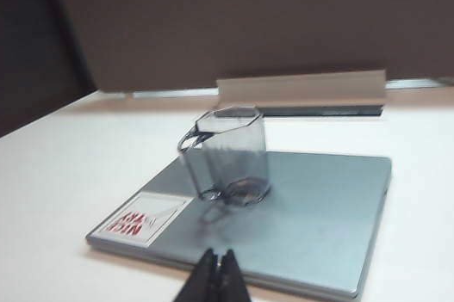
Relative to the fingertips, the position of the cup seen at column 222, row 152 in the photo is higher.
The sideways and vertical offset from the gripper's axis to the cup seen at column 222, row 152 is 3.6 cm to the left and 18.4 cm down.
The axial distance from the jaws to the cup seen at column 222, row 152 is 28.6 cm.
